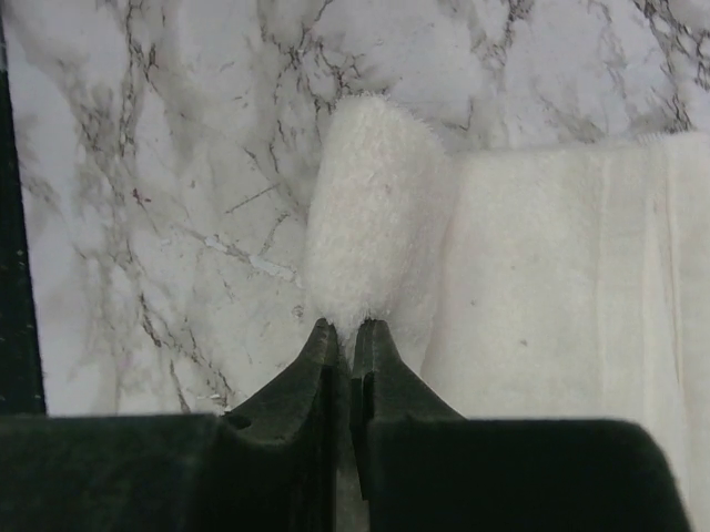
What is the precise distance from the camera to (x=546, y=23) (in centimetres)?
22.5

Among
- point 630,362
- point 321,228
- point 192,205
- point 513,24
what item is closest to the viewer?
point 321,228

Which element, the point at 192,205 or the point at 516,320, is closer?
the point at 516,320

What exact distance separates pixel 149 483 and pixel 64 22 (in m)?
0.374

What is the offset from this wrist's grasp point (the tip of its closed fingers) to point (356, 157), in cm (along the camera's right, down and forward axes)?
(0.1, -5.4, 0.4)

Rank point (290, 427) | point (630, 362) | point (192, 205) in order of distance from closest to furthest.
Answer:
point (290, 427)
point (630, 362)
point (192, 205)

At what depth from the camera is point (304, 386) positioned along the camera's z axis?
0.091 m

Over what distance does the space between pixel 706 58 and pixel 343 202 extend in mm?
179

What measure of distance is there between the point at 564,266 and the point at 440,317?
55 mm

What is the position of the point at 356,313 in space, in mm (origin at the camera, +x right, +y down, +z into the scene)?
(1, 14, 142)

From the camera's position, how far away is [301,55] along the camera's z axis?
0.259 meters

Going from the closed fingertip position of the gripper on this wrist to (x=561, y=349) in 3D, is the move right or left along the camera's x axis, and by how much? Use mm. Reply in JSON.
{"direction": "right", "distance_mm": 83}

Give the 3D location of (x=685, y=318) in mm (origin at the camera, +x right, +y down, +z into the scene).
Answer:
(128, 20, 179)

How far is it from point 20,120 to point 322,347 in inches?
11.76

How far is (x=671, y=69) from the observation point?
0.204 m

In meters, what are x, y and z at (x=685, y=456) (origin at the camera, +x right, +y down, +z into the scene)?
(0.120, 0.069, 0.167)

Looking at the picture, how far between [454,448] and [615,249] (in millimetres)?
188

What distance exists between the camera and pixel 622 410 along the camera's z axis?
178 millimetres

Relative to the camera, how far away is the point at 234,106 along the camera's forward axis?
0.264 metres

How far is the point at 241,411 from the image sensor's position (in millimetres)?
80

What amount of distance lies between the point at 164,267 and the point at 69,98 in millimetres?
136

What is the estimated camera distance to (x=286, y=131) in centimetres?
25.1

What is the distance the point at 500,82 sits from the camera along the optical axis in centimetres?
22.4

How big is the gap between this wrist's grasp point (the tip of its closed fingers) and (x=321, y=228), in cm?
3.2

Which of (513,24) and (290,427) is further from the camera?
(513,24)

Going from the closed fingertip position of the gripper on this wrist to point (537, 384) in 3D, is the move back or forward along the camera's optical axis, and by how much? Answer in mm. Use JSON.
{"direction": "forward", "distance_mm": 39}

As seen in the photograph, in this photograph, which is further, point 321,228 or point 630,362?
point 630,362
